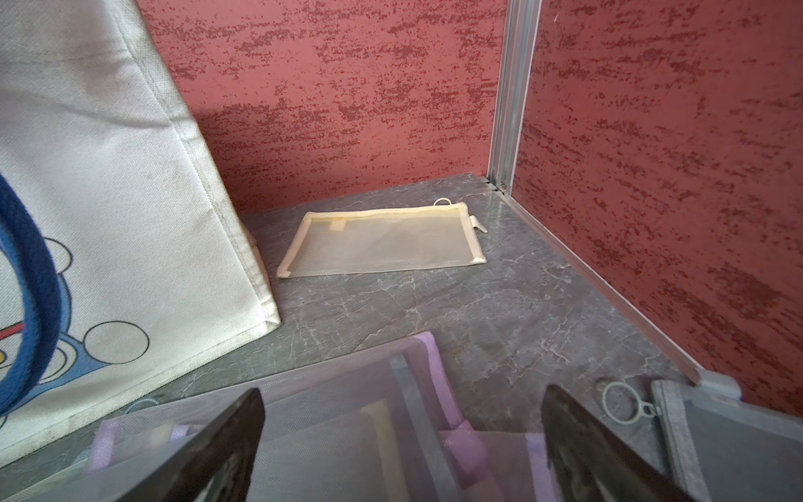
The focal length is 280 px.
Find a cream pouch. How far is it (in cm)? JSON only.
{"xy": [382, 241], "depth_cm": 34.7}
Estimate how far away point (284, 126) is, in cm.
40.4
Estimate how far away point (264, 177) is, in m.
0.43
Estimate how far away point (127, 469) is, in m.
0.17
